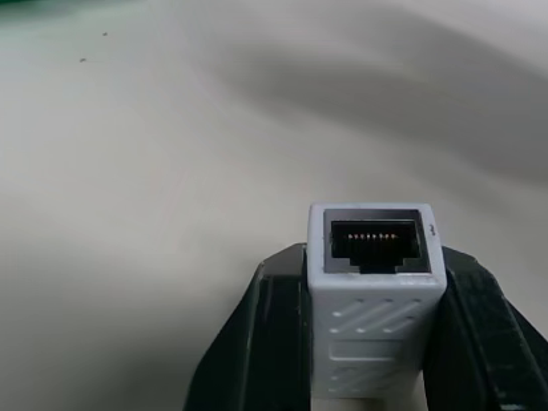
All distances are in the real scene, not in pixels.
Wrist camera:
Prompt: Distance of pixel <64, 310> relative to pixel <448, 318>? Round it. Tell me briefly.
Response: Straight line: 7 centimeters.

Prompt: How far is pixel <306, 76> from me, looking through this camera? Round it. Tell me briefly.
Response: Depth: 17 centimeters.

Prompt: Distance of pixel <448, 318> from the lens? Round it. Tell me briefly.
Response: Somewhere near 7 centimeters.

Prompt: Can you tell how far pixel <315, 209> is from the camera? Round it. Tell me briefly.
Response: 9 centimeters or so.

